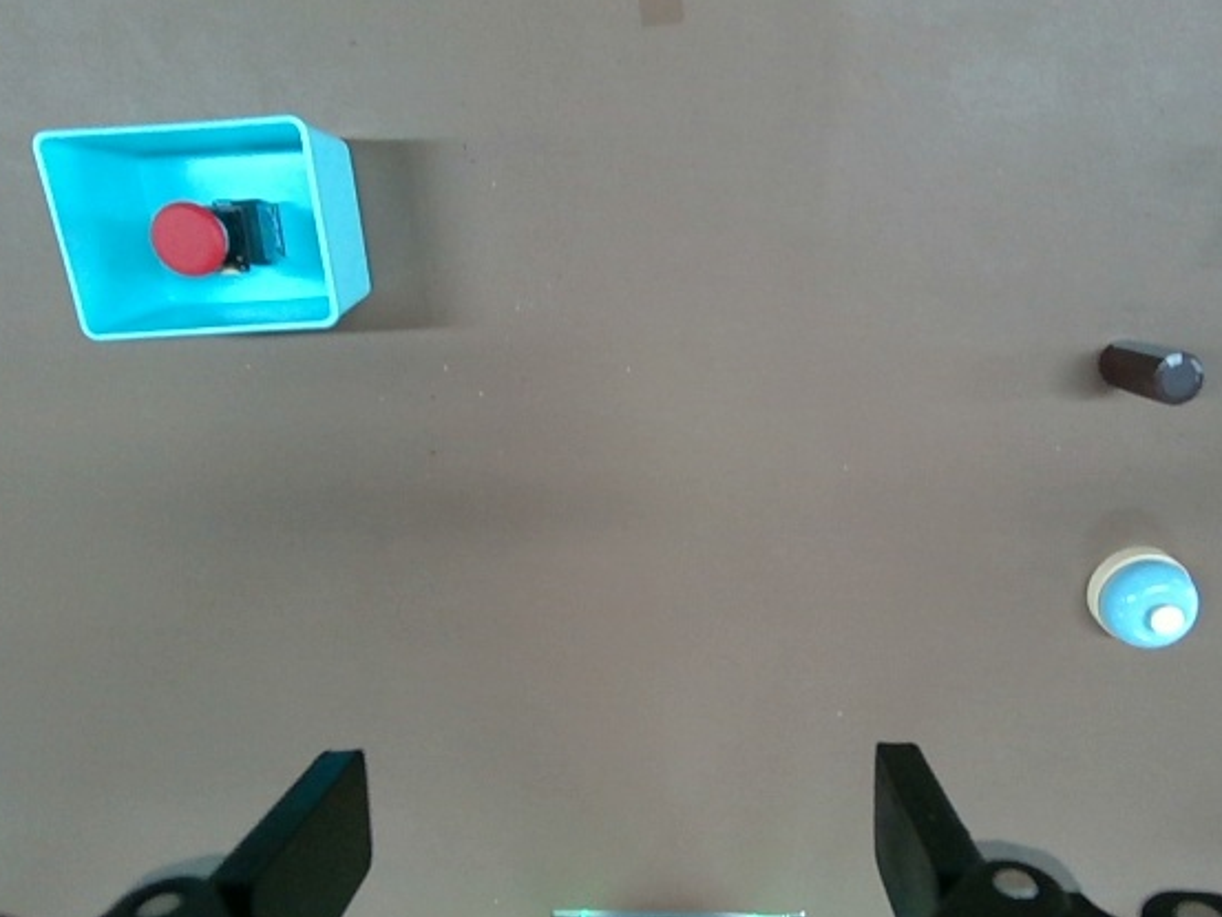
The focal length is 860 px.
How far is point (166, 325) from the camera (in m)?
0.475
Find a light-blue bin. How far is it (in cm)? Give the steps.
Location: (107, 177)
Opposite edges: (195, 121), (210, 333)
Span in pixels = sqrt((210 - 195)^2 + (333 - 121)^2) = 213 px
Real span: about 11.2 cm
Depth = focal length * real span / span in pixels = 860 * 11.2 / 213 = 45.2 cm
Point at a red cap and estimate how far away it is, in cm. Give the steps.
Location: (191, 235)
Opposite edges: (153, 238), (226, 238)
Span in pixels = 226 - 153 = 73 px
Real span: about 3.8 cm
Depth = focal length * real span / span in pixels = 860 * 3.8 / 73 = 44.8 cm
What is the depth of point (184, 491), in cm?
56.8
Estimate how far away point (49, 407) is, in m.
0.553
